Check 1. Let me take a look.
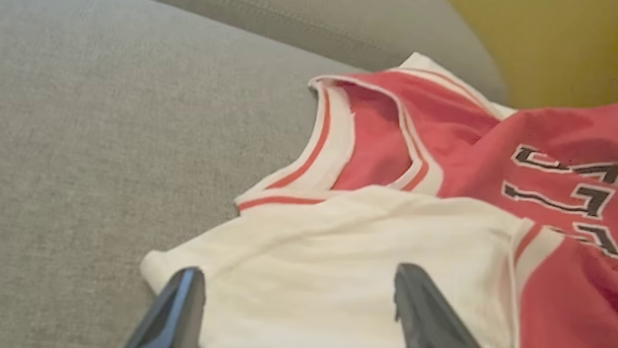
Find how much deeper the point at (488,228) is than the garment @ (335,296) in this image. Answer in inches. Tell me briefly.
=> Looks like 1.3in.
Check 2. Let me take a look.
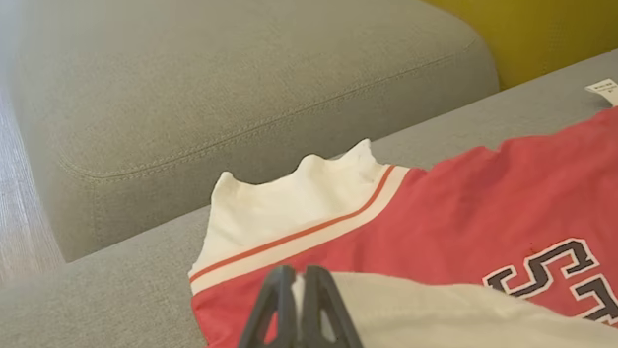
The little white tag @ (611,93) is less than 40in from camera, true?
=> Yep
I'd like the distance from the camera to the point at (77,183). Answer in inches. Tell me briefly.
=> Estimated at 18.1in.
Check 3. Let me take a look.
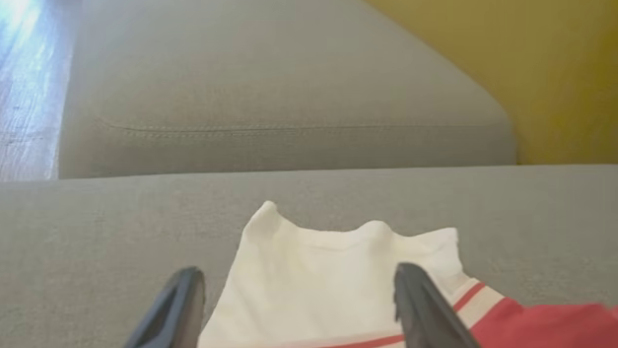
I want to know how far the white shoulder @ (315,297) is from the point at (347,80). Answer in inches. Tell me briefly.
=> I get 16.1in.
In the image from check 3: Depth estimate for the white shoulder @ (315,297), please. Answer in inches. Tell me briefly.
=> The white shoulder @ (315,297) sits about 9.6in away.
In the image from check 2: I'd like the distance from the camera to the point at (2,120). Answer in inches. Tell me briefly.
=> 50.6in, roughly.
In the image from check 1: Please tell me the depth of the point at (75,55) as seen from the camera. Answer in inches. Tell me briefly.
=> 9.0in.
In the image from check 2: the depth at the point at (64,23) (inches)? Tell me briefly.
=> About 27.8in from the camera.
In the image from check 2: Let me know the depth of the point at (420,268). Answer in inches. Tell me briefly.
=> 10.2in from the camera.
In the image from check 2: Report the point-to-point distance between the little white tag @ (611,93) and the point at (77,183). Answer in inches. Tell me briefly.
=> approx 18.6in
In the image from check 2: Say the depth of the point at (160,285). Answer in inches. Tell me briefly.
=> The point at (160,285) sits about 11.1in away.
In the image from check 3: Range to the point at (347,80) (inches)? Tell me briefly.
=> It's 24.0in away.
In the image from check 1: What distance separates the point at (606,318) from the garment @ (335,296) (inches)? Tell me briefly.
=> My estimate is 4.7in.
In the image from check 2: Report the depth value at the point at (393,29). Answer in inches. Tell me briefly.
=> Approximately 24.8in.
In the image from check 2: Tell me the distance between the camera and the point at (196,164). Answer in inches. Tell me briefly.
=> Approximately 18.5in.
